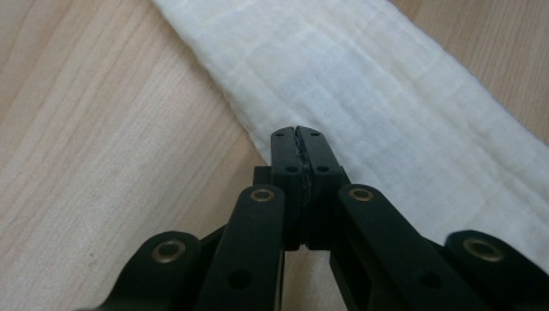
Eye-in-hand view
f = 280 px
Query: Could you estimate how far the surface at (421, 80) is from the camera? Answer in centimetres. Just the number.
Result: 12.5
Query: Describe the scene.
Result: A black robotic gripper with closed jaws reaches in from the bottom of the view. Beyond it, a folded white cloth lies diagonally across a light wood-grain surface.
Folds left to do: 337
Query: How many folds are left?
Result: 337 folds
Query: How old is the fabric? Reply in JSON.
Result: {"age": null, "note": "can't tell from the photo"}
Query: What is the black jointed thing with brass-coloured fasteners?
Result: It is a robotic gripper with its jaws closed.
